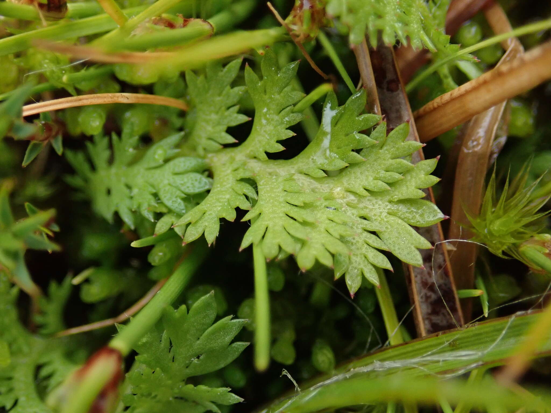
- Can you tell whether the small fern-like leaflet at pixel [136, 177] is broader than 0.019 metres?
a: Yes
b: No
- b
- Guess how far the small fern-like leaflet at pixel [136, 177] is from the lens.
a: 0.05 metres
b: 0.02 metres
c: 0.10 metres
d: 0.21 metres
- a
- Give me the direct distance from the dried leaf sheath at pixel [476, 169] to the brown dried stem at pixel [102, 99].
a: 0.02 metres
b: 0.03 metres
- b
